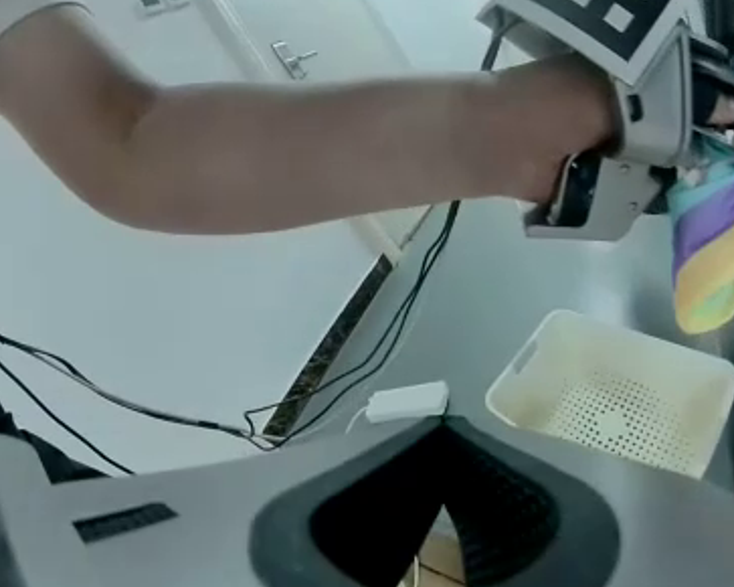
Prompt: Quick one: depth of the cream perforated basket at (611, 395)? In centimeters, please. Tell me briefly.
Response: About 46.8 centimetres.

Prompt: Between the point at (358, 312) and the point at (573, 171), which is nearer the lens? Tell me briefly.
Response: The point at (573, 171) is the nearer one.

Prompt: Tell me the distance from the viewpoint to the point at (391, 298). In centimeters, please. Tell me briefly.
Response: It's roughly 132.0 centimetres from the lens.

Prompt: does the point at (411, 47) exceed 320 centimetres in distance from the camera
Response: no

